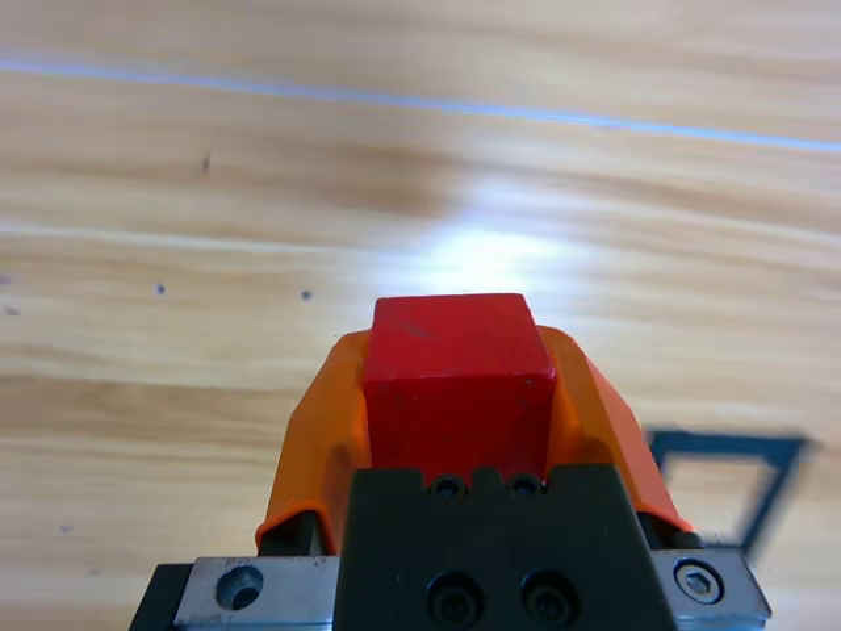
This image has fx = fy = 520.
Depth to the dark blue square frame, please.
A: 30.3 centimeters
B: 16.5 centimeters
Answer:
A
